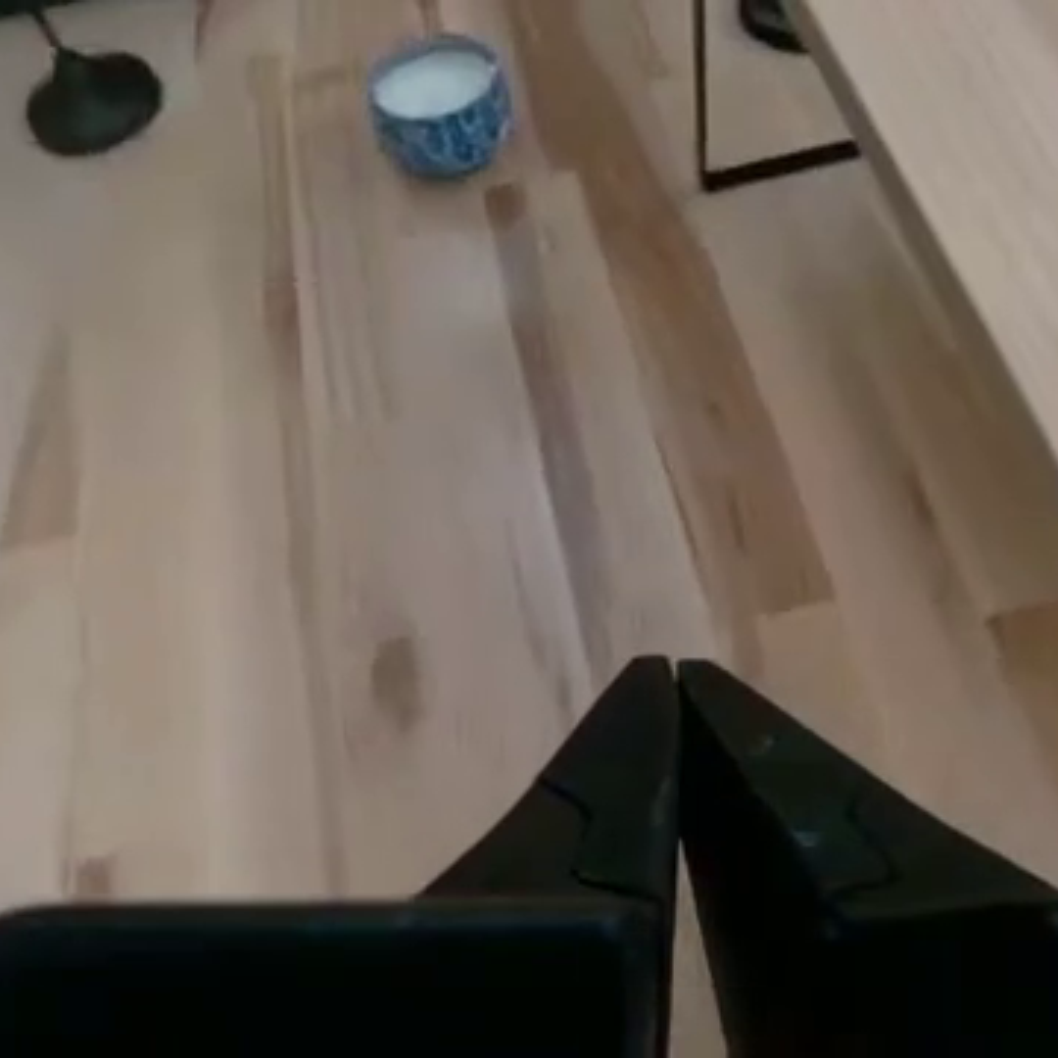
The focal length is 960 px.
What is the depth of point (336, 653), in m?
0.333
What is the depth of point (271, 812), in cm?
30.9
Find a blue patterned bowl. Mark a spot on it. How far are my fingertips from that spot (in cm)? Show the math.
Where the fingertips would meet: at (691, 694), depth ~ 10.9 cm
Blue patterned bowl: at (439, 83), depth ~ 41.7 cm
Ahead = object depth - fingertip depth = 41.7 - 10.9 = 30.8 cm
Right of the fingertips ~ -8.1 cm
Down from the fingertips ~ -21.6 cm
Straight-line distance = sqrt(ahead**2 + right**2 + down**2) = sqrt(30.8**2 + (-8.1)**2 + (-21.6)**2) = 38.5 cm
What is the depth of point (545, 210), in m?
0.423
